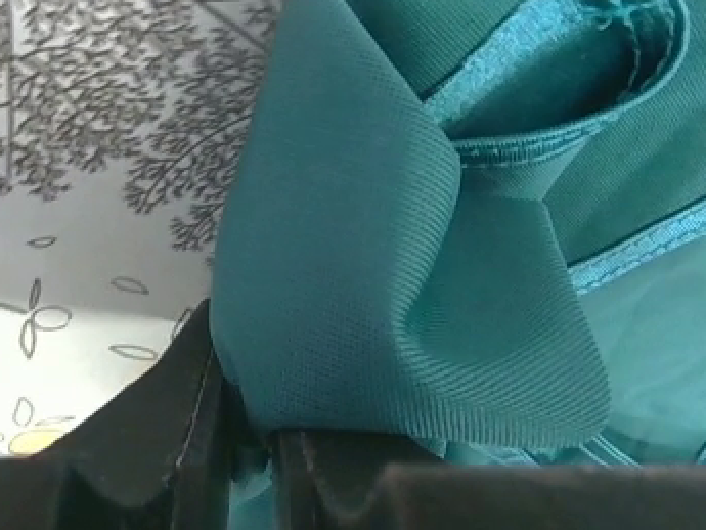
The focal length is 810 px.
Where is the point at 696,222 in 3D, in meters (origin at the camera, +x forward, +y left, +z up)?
(0.174, -0.070, 0.009)

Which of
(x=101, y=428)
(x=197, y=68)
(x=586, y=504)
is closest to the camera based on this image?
(x=586, y=504)

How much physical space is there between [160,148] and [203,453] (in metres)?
0.049

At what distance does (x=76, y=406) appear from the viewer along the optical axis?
6.18 inches

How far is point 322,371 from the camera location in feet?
0.318

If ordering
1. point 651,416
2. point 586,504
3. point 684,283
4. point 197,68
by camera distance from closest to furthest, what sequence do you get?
point 586,504
point 197,68
point 684,283
point 651,416

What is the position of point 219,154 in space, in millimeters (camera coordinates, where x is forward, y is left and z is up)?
(120, 20, 17)

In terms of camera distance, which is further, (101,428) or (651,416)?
(651,416)

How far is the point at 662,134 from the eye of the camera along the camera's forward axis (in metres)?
0.149

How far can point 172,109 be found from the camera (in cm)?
11.0

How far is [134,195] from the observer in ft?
0.394

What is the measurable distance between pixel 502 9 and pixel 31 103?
0.065 m

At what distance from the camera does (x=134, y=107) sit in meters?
0.108

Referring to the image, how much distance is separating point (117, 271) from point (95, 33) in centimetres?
4.6

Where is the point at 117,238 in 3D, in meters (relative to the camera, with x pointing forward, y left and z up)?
(0.125, 0.038, 0.004)

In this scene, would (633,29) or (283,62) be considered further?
(633,29)

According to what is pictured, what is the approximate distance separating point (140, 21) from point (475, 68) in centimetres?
4.7

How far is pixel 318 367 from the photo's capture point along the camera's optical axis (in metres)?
0.097

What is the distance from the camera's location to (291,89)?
10.0cm

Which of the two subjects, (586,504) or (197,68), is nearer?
(586,504)

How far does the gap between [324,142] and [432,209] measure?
0.016 metres

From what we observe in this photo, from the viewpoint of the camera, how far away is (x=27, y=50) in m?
0.095
